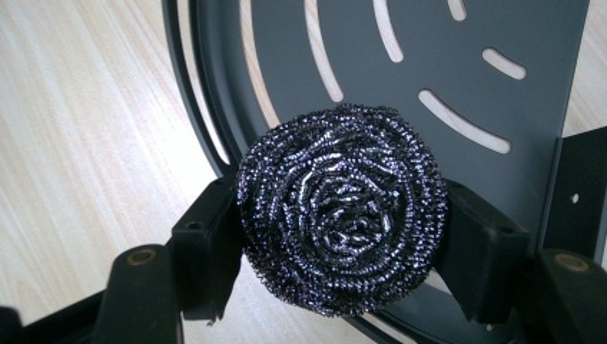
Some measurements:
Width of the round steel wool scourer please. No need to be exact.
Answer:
about 0.05 meters
